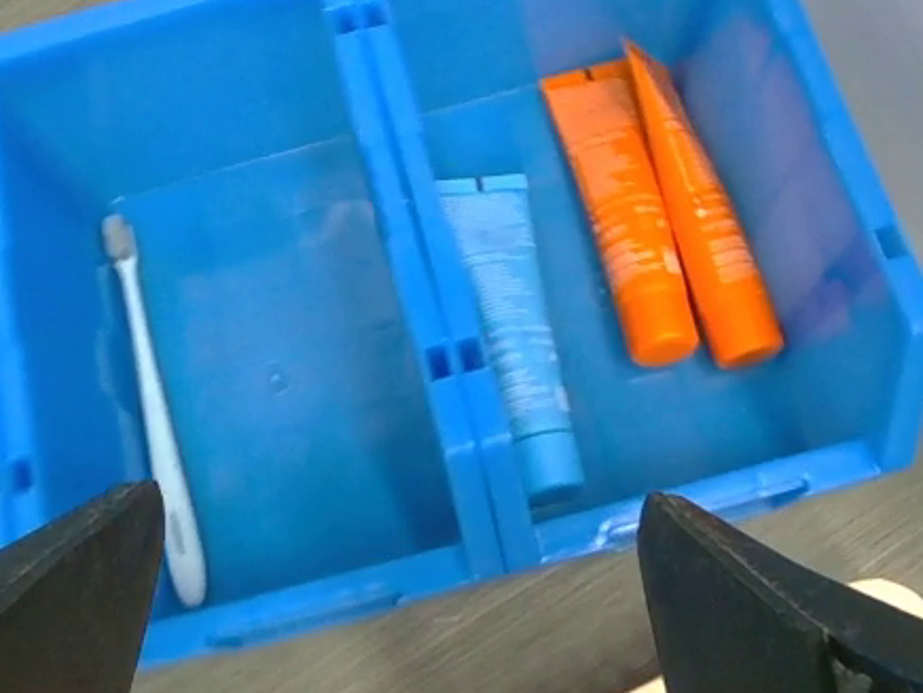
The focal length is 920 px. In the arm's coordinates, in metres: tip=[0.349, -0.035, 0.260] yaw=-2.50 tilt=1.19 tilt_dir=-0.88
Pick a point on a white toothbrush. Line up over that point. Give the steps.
White toothbrush: pixel (185, 554)
Where the gripper would land: (474, 622)
Error right in the image ~ -0.121 m
Error up in the image ~ 0.028 m
Image right, in the arm's axes = (cos(yaw), sin(yaw)) = (cos(-2.50), sin(-2.50)) = (-0.801, -0.598)
Image up, in the arm's axes = (-sin(yaw), cos(yaw)) = (0.598, -0.801)
Move = error right * image right + error up * image up = -0.121 * (-0.801, -0.598) + 0.028 * (0.598, -0.801) = (0.114, 0.050) m
Goal = tip + move = (0.349, -0.035) + (0.114, 0.050) = (0.463, 0.015) m
Distance to move = sqrt(0.114**2 + 0.050**2) = 0.124 m
Already lined up (within 0.02 m)? 0.124 >= 0.02, so no
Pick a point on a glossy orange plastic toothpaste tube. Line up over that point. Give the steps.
Glossy orange plastic toothpaste tube: pixel (589, 98)
Where the gripper would land: (474, 622)
Error right in the image ~ 0.059 m
Error up in the image ~ 0.236 m
Image right, in the arm's axes = (cos(yaw), sin(yaw)) = (cos(-2.50), sin(-2.50)) = (-0.801, -0.598)
Image up, in the arm's axes = (-sin(yaw), cos(yaw)) = (0.598, -0.801)
Move = error right * image right + error up * image up = 0.059 * (-0.801, -0.598) + 0.236 * (0.598, -0.801) = (0.094, -0.224) m
Goal = tip + move = (0.349, -0.035) + (0.094, -0.224) = (0.443, -0.259) m
Distance to move = sqrt(0.094**2 + (-0.224)**2) = 0.243 m
Already lined up (within 0.02 m)? 0.243 >= 0.02, so no
